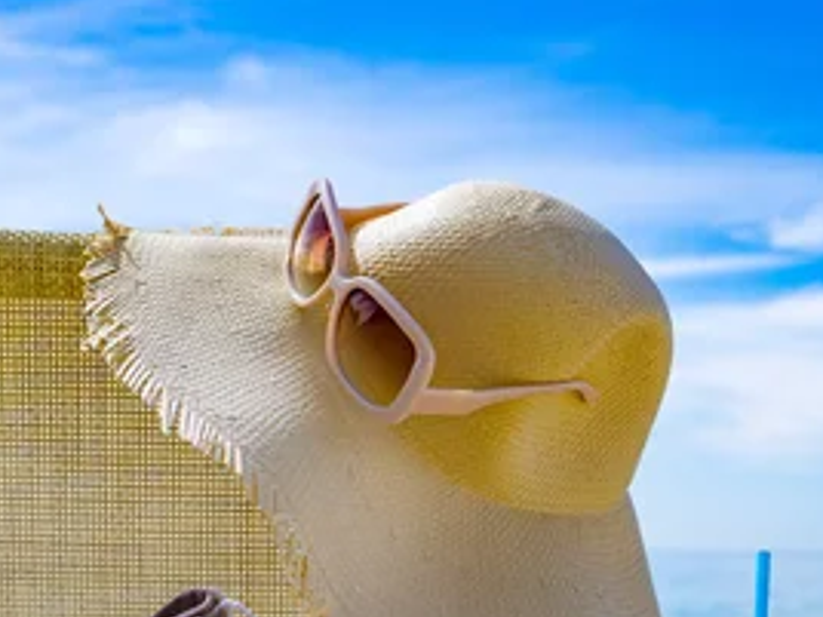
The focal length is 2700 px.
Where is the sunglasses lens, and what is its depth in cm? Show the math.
Position in the image: (373, 351)
Edges: (354, 290), (388, 406)
Span in pixels = sqrt((388 - 354)^2 + (406 - 290)^2) = 121 px
Real span: about 6.6 cm
Depth = focal length * real span / span in pixels = 2700 * 6.6 / 121 = 147.3 cm
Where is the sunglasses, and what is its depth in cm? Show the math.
Position in the image: (379, 323)
Edges: (293, 225), (465, 412)
Span in pixels = sqrt((465 - 293)^2 + (412 - 225)^2) = 254 px
Real span: about 13.9 cm
Depth = focal length * real span / span in pixels = 2700 * 13.9 / 254 = 147.8 cm
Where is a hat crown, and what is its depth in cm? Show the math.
Position in the image: (526, 333)
Edges: (446, 188), (612, 504)
Span in pixels = sqrt((612 - 446)^2 + (504 - 188)^2) = 357 px
Real span: about 19.3 cm
Depth = focal length * real span / span in pixels = 2700 * 19.3 / 357 = 146.0 cm
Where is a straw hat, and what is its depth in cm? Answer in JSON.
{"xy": [431, 483], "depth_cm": 145.6}
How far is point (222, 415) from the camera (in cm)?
145.3
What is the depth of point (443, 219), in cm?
145.5
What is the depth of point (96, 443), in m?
1.712
